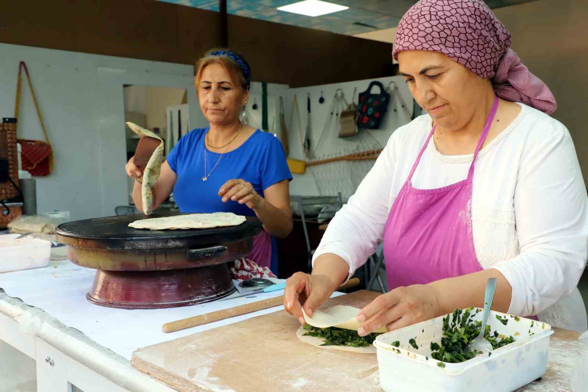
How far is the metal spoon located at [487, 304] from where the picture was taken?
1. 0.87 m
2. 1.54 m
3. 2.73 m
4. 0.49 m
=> 2.
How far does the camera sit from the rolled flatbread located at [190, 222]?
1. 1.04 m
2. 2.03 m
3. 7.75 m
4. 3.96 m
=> 2.
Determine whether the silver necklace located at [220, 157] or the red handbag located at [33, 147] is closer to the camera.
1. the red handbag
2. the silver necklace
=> 2.
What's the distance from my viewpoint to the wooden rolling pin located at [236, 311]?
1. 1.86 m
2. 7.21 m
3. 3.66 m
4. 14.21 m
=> 1.
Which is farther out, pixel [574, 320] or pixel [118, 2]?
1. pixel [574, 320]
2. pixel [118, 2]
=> 2.
